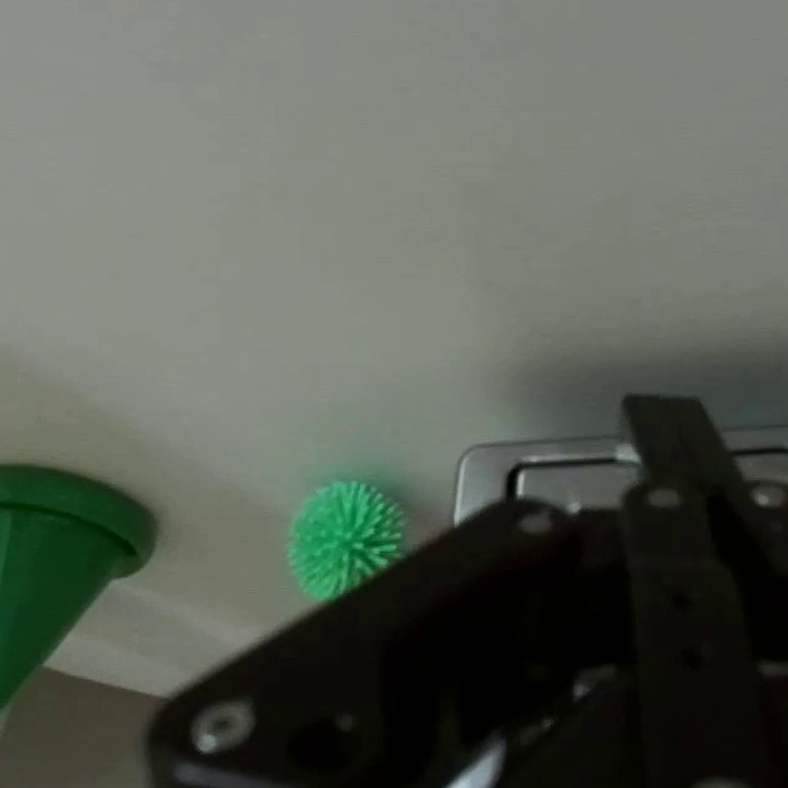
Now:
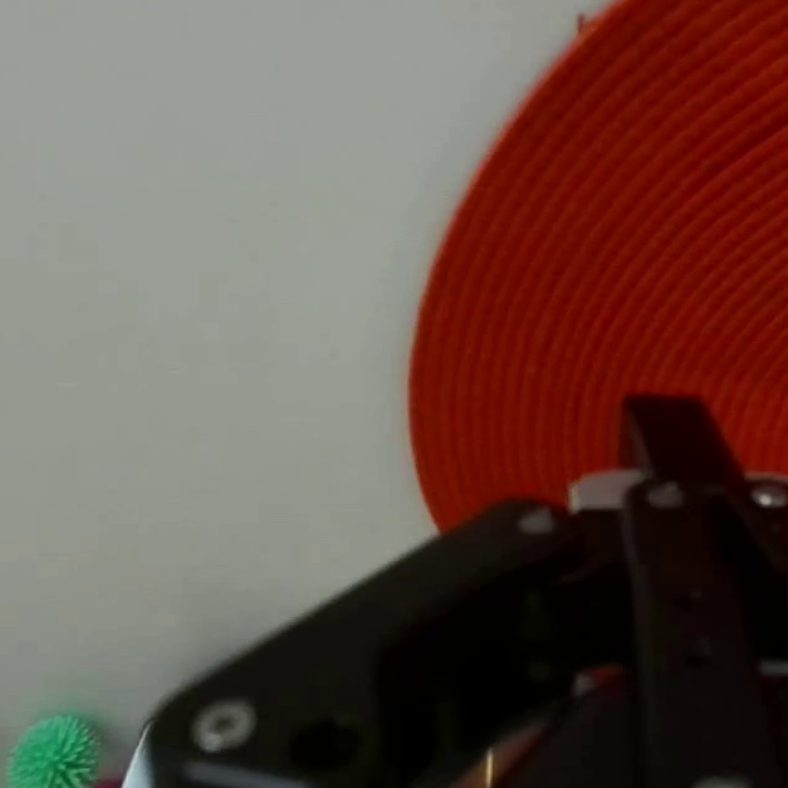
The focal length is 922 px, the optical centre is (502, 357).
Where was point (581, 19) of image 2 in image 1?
out of view
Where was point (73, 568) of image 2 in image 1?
[289, 218]
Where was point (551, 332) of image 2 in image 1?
out of view
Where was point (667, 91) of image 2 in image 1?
out of view
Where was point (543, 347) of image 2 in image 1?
out of view
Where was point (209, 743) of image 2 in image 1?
on the gripper
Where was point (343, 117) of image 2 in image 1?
out of view
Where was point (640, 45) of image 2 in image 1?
out of view
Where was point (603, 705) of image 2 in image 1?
on the gripper
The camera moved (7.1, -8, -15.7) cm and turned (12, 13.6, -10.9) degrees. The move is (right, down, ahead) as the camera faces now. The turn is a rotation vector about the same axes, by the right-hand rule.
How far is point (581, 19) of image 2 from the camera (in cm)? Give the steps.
Match in image 1: out of view, so can't triangulate
Depth by eye ≈ 19.6 cm
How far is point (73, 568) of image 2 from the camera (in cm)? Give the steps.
Match in image 1: (289, 218)
Lens distortion: small
Without the rotation = (289, 218) rotated by (-12, -13.6, 10.9) degrees = (61, 346)
Disparity in y = 346 − 568 = -222 px
Pixels from centre = 346 − 357 = -11 px
Depth = (focal length × move down − pixels from centre × move ahead) / disparity = (922 × (-8) − (-11) × (-15.7)) / (-222) = (-7376 − 172.7) / (-222) = -7548.7 / (-222) = 34.0 cm
